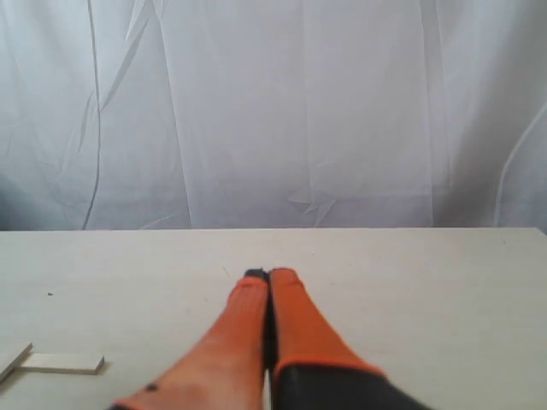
<question>Camera distance of the white curtain located at column 299, row 112, in millimetres? Just the number.</question>
<answer>784</answer>
<question>Does the stick located at column 60, row 365 lie beyond 200mm of the camera? Yes or no?</question>
<answer>Yes</answer>
<question>The spot at pixel column 400, row 84 vs the spot at pixel column 335, row 366, which is nearer the lens?</question>
<answer>spot at pixel column 335, row 366</answer>
<question>Give the 3D distance separating the white curtain located at column 299, row 112 and the stick located at column 60, row 365. Measure in millimetres. Just the number.</question>
<answer>545</answer>
<question>distance camera the spot at pixel column 308, row 87
Measure in millimetres. Just the number.</question>
<answer>765</answer>
